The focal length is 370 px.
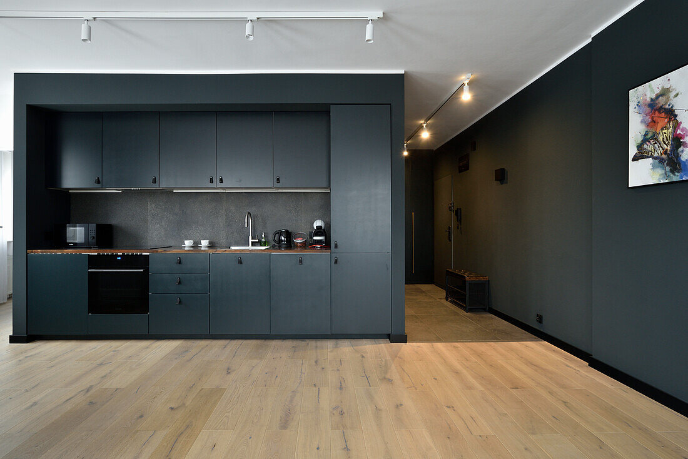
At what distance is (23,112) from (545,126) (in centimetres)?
540

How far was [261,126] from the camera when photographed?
13.5 feet

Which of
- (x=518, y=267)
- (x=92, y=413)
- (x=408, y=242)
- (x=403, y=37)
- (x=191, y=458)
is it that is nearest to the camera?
(x=191, y=458)

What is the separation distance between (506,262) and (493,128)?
1.82m

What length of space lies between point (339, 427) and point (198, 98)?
335 centimetres

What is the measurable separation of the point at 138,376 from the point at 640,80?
436cm

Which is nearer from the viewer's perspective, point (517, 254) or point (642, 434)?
point (642, 434)

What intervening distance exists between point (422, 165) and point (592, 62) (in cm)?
466

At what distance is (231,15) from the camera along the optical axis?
9.39 ft

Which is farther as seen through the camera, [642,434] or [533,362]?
[533,362]

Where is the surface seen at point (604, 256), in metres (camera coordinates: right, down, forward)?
(2.09, 0.22, 2.99)

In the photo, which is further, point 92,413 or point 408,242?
point 408,242

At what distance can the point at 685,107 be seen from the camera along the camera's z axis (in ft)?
7.49

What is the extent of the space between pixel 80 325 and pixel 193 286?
4.07 feet

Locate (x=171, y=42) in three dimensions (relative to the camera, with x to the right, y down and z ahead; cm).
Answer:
(-150, -163, 324)

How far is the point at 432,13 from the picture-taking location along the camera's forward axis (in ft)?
9.32

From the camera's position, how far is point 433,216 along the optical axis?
25.4ft

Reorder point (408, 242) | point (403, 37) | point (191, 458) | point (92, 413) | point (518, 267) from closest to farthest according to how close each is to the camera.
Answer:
point (191, 458) < point (92, 413) < point (403, 37) < point (518, 267) < point (408, 242)

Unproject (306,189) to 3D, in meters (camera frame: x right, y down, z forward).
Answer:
(-0.44, -0.46, 4.32)

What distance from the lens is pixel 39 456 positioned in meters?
1.89

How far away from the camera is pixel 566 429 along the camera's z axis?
2141mm

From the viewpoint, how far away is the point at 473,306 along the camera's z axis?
5.24 metres

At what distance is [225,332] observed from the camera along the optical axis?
154 inches
